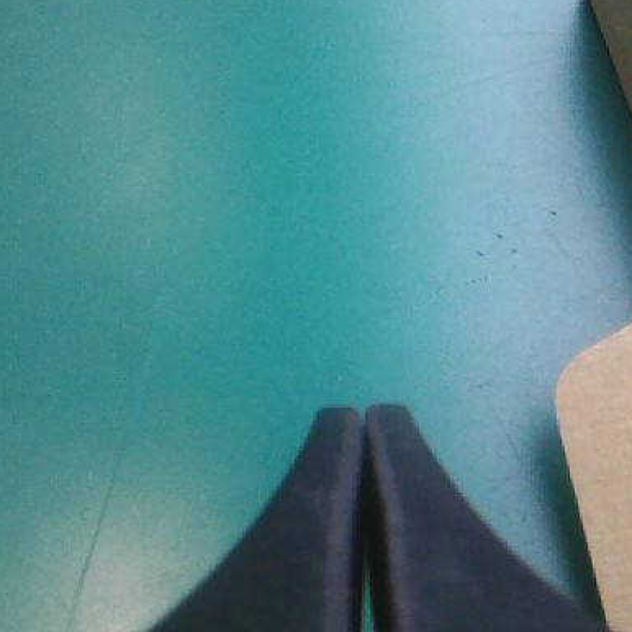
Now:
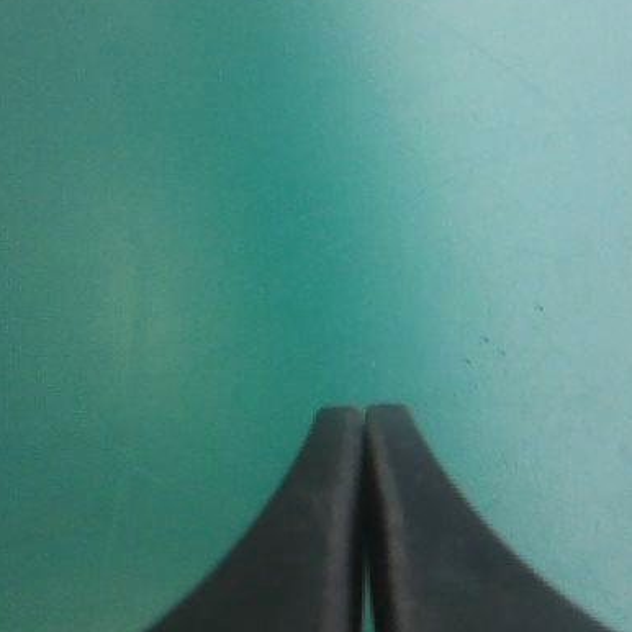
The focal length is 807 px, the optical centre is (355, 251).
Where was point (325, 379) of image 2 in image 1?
[344, 248]
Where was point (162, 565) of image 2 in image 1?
[185, 394]
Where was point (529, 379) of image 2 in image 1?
[532, 268]
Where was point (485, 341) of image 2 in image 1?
[495, 230]
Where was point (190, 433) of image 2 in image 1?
[216, 283]
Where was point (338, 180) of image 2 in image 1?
[373, 62]
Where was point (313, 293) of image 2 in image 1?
[340, 168]
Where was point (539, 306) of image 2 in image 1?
[549, 204]
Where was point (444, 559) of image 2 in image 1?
on the gripper
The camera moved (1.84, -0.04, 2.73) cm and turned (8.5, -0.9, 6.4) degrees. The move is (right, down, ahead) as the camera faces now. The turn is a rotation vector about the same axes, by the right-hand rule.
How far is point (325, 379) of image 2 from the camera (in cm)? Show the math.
In image 1: (344, 248)
Lens distortion: small
With the camera's turn undone = (344, 248) rotated by (-8.5, 0.9, -6.4) degrees = (363, 369)
Shift in x = 363 - 325 = 38 px
Pixels from centre = 363 - 355 = 8 px
Depth = (focal length * move right - pixels from centre * move ahead) / shift = (807 * 1.84 - 8 * 2.73) / 38 = (1484.88 - 21.84) / 38 = 1463.04 / 38 = 38.5 cm
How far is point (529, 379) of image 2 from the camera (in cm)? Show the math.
In image 1: (532, 268)
Lens distortion: small
With the camera's turn undone = (532, 268) rotated by (-8.5, 0.9, -6.4) degrees = (555, 368)
Shift in x = 555 - 529 = 26 px
Pixels from centre = 555 - 355 = 200 px
Depth = (focal length * move right - pixels from centre * move ahead) / shift = (807 * 1.84 - 200 * 2.73) / 26 = (1484.88 - 546) / 26 = 938.88 / 26 = 36.1 cm
